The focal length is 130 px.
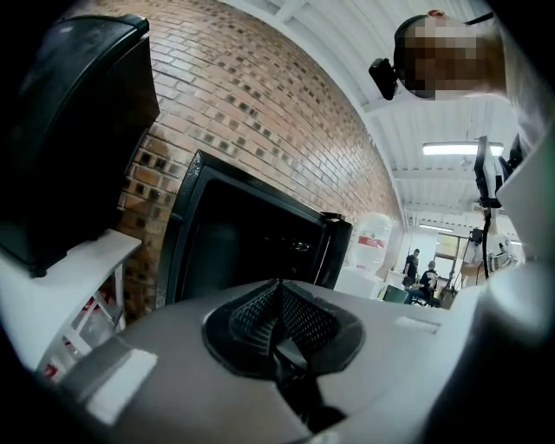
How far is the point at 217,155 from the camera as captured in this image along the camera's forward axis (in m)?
0.48

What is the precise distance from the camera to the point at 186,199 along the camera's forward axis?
0.16 meters

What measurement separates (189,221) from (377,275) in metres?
3.14

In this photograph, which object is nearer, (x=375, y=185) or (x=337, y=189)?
(x=337, y=189)

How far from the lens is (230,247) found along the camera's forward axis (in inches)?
19.25

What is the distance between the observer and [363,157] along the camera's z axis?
46.19 inches

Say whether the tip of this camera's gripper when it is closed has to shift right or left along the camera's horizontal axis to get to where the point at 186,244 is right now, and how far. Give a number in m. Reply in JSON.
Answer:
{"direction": "left", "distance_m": 0.149}

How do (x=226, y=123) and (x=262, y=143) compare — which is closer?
(x=226, y=123)

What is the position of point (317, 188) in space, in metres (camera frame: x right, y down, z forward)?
(0.253, -0.202, 0.823)

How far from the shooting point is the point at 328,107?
0.79 m

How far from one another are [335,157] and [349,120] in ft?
1.77

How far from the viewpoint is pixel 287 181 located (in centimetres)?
68.4

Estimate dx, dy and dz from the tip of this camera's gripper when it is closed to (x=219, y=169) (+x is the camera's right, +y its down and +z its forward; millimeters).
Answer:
(-99, -130, 75)

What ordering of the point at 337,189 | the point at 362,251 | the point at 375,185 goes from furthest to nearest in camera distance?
the point at 375,185 → the point at 337,189 → the point at 362,251

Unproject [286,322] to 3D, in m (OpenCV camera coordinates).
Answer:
(0.006, 0.086, 0.093)

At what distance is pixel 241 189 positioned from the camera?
0.686ft

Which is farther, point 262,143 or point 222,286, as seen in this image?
point 262,143

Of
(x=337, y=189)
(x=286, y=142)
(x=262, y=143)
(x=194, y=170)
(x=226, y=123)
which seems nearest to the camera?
(x=194, y=170)

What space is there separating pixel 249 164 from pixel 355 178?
1.01 meters

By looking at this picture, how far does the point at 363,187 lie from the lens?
48.02 inches

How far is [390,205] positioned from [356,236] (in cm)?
195.3

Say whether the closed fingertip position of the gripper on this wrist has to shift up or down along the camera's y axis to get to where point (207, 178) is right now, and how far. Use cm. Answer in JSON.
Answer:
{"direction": "up", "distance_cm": 11.5}

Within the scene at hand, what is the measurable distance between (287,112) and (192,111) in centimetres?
49.1

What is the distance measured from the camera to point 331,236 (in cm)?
33.4

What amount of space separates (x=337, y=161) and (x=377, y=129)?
58.50 inches

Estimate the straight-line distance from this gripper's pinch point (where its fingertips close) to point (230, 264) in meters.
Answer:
0.46

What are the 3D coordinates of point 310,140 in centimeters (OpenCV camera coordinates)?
(19.3, -49.1, 73.3)
